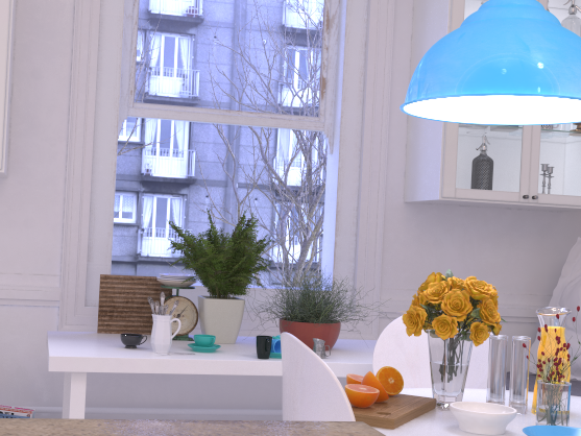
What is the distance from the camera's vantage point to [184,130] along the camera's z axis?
7.44 m

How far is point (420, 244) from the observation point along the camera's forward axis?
437cm

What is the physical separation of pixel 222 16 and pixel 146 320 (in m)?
1.49

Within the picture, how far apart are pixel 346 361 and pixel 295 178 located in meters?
4.52

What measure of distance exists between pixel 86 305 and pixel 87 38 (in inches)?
45.6

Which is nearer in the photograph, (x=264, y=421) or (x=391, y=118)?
(x=264, y=421)

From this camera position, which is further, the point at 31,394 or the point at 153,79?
the point at 153,79

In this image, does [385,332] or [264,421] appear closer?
[264,421]

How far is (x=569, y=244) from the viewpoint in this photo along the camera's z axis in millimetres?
4577

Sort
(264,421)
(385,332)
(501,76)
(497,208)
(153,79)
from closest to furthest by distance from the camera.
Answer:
1. (264,421)
2. (501,76)
3. (385,332)
4. (153,79)
5. (497,208)

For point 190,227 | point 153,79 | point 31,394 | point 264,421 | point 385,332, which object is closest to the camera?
point 264,421

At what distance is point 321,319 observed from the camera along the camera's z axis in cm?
351

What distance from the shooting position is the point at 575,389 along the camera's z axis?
12.6 ft

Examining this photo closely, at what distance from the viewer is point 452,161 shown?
399cm

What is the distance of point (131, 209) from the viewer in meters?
7.33

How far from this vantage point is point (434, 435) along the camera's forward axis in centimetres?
201

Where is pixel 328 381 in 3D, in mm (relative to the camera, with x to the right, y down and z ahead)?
(70, 309, 1752)

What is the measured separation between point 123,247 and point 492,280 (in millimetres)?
3646

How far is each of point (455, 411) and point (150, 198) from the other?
18.1ft

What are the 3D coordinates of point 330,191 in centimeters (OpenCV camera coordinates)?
(19, -13, 440)

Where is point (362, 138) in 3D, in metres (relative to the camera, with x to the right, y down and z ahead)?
(0.33, -0.37, 4.32)

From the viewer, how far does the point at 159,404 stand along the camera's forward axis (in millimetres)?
4037

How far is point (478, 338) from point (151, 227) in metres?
5.35
